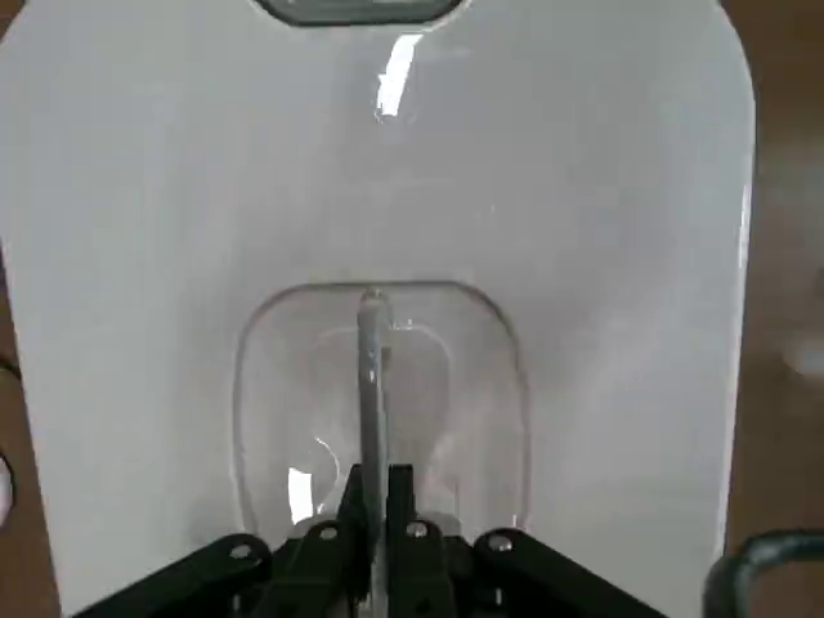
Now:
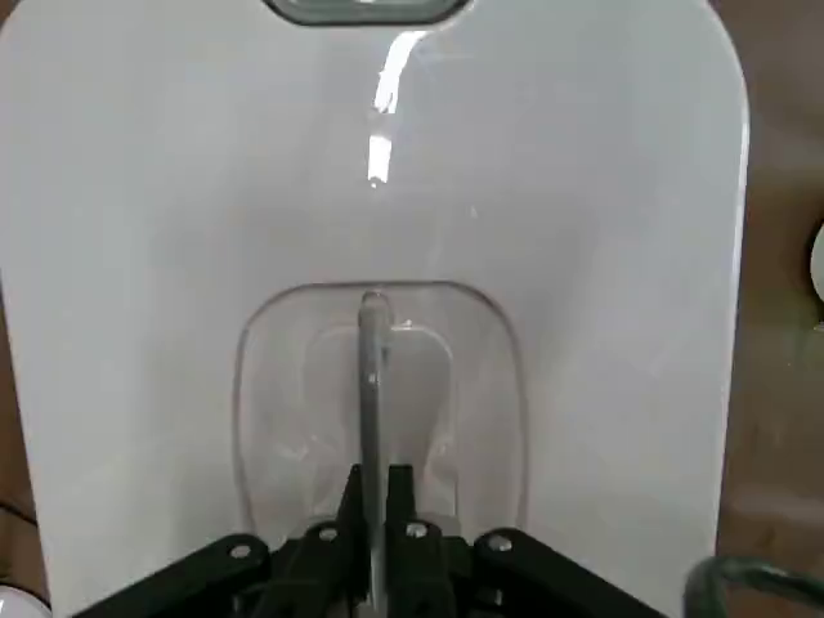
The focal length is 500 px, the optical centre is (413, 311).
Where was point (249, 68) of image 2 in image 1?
out of view
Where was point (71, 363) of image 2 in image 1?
out of view
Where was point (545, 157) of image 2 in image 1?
out of view
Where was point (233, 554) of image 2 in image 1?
on the gripper
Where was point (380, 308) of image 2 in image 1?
moved
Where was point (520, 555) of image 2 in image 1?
on the gripper
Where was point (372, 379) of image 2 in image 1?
moved
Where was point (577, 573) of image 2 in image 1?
on the gripper
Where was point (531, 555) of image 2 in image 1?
on the gripper
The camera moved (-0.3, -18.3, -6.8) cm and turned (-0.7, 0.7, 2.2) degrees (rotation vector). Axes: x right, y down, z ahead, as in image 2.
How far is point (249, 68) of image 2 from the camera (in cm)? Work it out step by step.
In image 1: out of view, so can't triangulate
Depth ≈ 13.8 cm
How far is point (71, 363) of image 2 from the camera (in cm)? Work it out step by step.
In image 1: out of view, so can't triangulate
Depth ≈ 14.6 cm
